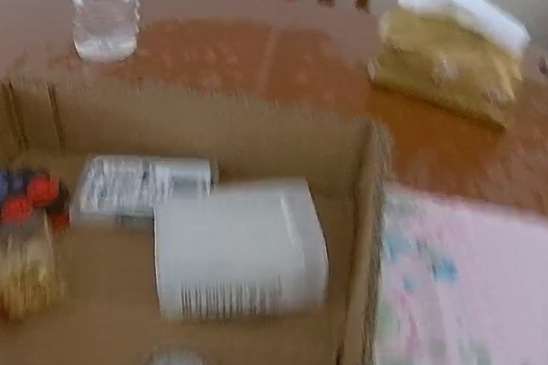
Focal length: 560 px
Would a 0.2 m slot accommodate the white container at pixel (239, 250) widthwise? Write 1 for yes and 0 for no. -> 1
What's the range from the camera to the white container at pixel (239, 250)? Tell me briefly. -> Close to 0.268 m.
